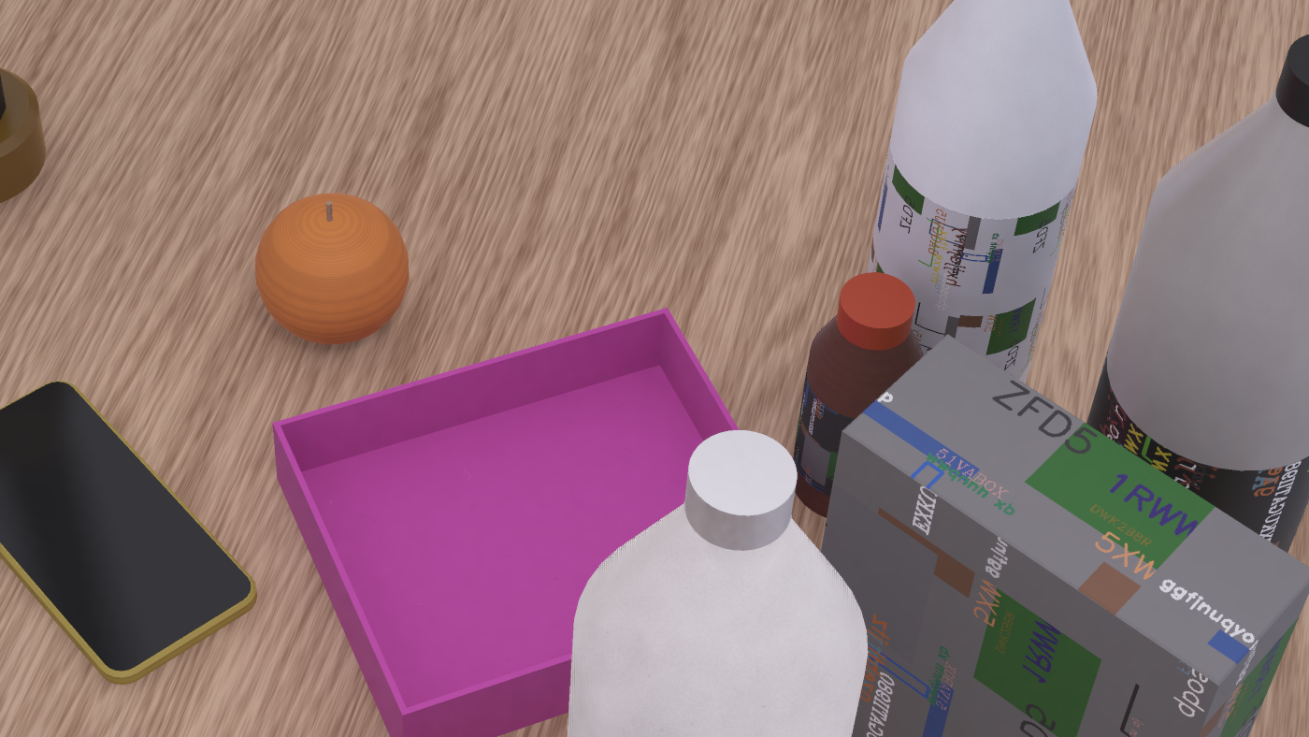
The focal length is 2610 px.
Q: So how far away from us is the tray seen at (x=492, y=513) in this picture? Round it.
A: 109 centimeters
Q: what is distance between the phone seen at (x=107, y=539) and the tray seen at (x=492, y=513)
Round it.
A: 16 centimeters
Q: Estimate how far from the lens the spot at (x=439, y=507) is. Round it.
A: 109 centimeters
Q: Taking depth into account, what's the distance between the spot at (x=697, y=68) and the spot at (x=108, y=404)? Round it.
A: 34 centimeters
